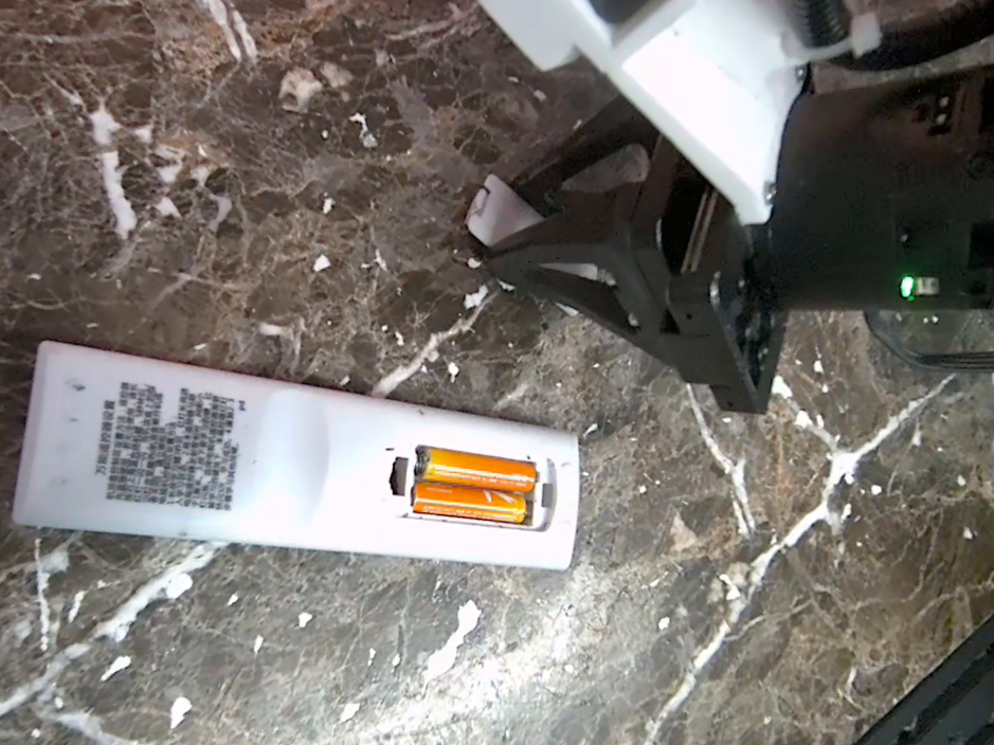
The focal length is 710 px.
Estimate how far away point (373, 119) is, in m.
0.26
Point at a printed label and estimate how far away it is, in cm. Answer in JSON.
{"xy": [168, 440], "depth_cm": 20.9}
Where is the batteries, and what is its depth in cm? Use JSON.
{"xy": [474, 475], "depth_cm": 24.6}
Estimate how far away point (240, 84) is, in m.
0.24
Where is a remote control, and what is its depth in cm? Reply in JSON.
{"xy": [290, 453], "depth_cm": 22.2}
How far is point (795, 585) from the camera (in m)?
0.33
